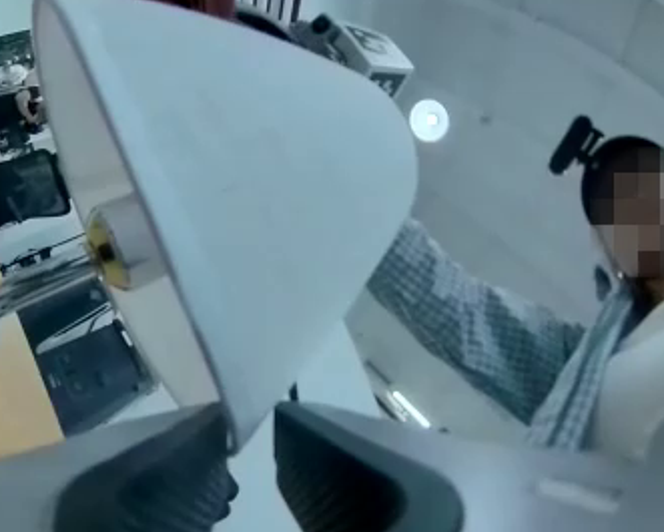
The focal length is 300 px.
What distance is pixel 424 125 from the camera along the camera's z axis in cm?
410.8

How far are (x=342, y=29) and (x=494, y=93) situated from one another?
450.9cm

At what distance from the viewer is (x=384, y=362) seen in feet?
20.27

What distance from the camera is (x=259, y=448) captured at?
2.05 meters

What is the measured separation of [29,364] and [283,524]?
2.19m

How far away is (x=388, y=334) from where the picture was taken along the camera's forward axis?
6060mm

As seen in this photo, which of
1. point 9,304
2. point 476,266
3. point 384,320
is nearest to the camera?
point 9,304

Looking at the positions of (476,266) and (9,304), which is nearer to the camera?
(9,304)

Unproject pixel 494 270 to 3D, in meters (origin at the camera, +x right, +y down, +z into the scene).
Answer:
(2.496, 0.067, 4.651)

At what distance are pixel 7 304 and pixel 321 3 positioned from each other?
410.4 centimetres

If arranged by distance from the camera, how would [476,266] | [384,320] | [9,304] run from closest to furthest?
[9,304], [476,266], [384,320]

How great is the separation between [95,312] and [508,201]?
5.02m

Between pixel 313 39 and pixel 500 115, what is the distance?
450.8 cm

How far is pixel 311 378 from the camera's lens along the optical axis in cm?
256.6

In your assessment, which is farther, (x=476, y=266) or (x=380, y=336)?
(x=380, y=336)

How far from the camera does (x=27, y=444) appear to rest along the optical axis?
0.23 metres

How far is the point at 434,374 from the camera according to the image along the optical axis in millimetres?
5733

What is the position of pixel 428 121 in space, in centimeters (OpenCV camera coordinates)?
(140.3, -195.4, 405.6)

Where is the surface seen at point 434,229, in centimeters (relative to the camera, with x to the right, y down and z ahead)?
(164.3, -56.3, 494.9)

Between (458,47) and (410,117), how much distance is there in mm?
1161

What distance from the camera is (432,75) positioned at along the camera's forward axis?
388.8cm

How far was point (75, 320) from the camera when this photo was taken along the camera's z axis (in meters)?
1.70
